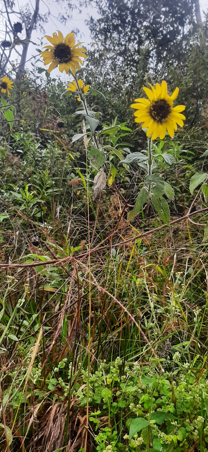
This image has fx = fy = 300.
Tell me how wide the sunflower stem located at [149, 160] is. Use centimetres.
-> 0.6 cm
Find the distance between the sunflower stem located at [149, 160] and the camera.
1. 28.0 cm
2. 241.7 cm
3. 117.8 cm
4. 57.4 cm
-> 4
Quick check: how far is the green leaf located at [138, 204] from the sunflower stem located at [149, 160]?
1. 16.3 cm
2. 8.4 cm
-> 2
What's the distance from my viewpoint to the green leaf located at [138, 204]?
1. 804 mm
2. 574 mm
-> 2
